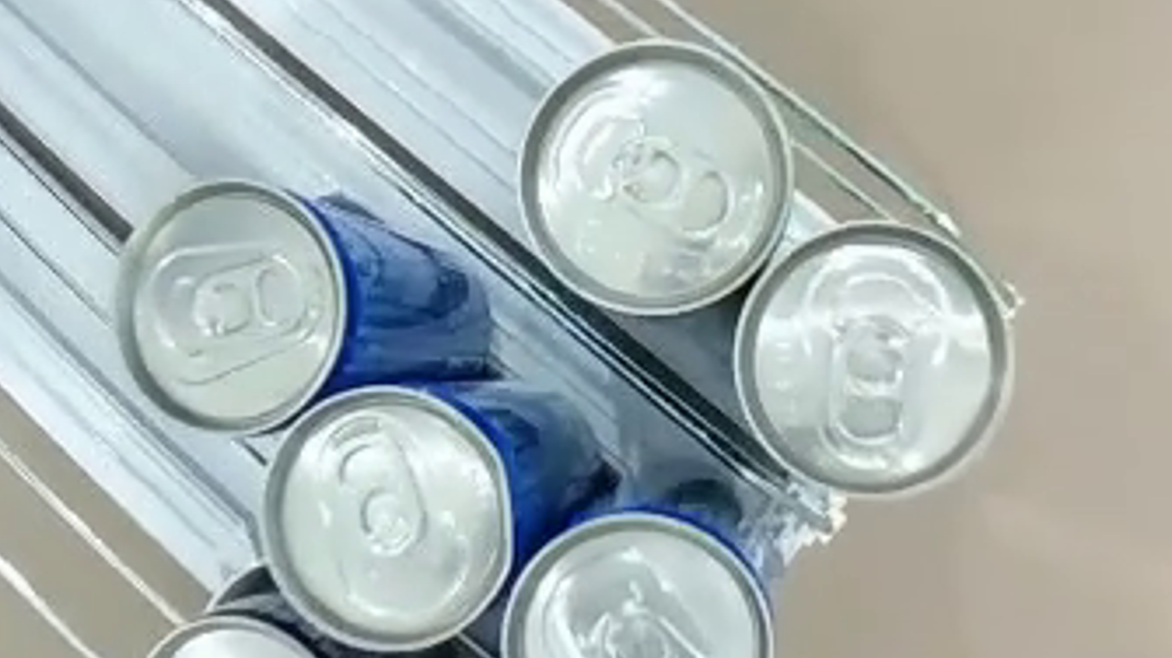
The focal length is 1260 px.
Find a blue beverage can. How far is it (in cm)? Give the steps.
Pixel: (407, 495)
Edge pixels: (318, 402), (509, 577)
Size in the image = sqrt((509 - 318)^2 + (577 - 402)^2) = 259 px
True size: about 5.0 cm
Depth = focal length * true size / size in the image = 1260 * 5.0 / 259 = 24.3 cm
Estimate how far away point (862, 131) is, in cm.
36.7
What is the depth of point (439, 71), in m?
0.38
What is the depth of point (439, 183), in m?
0.38
